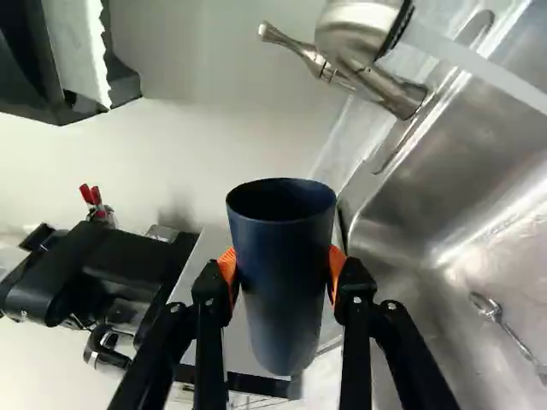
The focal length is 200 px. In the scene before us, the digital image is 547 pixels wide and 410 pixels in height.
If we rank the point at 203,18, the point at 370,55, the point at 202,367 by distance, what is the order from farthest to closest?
the point at 203,18, the point at 370,55, the point at 202,367

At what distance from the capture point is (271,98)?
441mm

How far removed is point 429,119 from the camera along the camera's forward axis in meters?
0.308

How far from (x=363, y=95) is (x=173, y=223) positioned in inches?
27.56

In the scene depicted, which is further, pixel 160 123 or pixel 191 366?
pixel 160 123

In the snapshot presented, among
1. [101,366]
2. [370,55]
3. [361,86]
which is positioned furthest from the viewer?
[101,366]

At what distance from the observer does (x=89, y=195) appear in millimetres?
519

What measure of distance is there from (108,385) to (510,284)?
3.765 feet

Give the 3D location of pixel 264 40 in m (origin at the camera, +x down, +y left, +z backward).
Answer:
(-0.242, 0.024, -0.284)

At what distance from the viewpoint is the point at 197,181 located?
1.986 feet

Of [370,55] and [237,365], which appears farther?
[237,365]

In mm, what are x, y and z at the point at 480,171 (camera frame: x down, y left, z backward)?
(-69, -325, -328)

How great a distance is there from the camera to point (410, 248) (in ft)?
1.436

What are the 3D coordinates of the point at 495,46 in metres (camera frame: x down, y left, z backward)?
(-0.205, -0.263, -0.237)

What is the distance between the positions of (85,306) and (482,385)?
83.2 cm

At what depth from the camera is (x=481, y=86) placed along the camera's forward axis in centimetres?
26.3

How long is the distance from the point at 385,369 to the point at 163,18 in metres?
0.688

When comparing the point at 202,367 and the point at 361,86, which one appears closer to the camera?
the point at 202,367

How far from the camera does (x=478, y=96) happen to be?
10.67 inches

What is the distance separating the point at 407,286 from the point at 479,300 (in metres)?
0.107

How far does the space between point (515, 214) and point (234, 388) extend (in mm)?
581

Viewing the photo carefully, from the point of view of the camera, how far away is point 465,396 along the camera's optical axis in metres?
0.287

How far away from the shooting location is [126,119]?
498 millimetres
